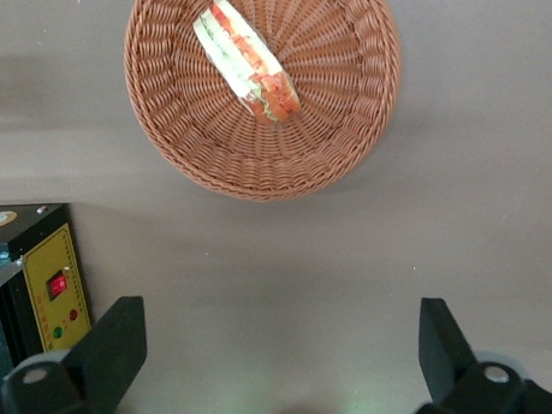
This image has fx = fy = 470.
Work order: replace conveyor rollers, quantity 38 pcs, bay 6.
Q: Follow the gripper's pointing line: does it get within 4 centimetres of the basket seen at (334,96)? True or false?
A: false
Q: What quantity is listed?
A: 38 pcs
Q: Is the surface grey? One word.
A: Yes
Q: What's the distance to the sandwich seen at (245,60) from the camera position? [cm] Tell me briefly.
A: Looking through the camera, the sandwich seen at (245,60) is about 44.8 centimetres away.
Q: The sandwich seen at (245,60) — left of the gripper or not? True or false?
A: true
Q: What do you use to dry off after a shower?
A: A towel
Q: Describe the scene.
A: A round woven basket holding a wrapped sandwich sits at the top of a grey surface. On the left is a black and yellow device with a red switch, and two dark gripper fingers reach in from the bottom corners.
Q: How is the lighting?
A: The lighting is soft and fairly even, with faint reflections on the grey surface.
